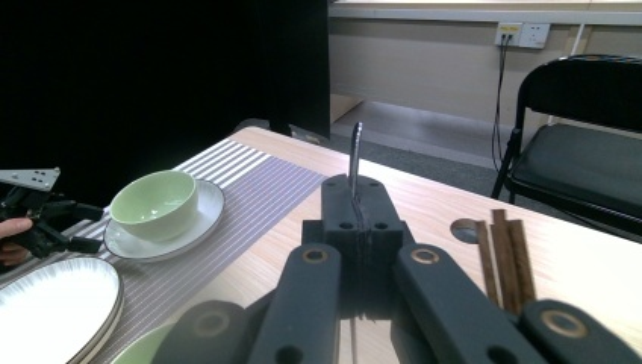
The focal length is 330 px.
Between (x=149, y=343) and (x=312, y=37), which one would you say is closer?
(x=149, y=343)

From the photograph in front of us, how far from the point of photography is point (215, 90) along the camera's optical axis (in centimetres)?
175.2

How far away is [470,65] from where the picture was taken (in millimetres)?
1442

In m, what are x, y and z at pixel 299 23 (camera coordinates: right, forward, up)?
(-0.093, 1.456, 0.698)

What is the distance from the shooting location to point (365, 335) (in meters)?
0.354

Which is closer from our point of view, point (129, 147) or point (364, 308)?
point (364, 308)

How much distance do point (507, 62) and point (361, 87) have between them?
2.467 ft

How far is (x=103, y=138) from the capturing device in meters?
1.373

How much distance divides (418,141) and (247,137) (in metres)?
1.371

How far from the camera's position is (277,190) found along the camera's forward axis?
0.579 metres

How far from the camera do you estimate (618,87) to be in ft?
2.168

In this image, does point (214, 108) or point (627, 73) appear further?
point (214, 108)

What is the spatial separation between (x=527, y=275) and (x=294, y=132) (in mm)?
1784

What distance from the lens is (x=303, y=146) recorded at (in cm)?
69.3

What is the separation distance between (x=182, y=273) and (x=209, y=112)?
57.72 inches

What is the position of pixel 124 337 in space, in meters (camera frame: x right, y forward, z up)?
(-0.228, 0.382, -0.183)

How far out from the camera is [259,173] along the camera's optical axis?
62.9 centimetres

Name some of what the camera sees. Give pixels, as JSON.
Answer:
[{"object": "thin grey metal utensil handle", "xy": [356, 155]}]
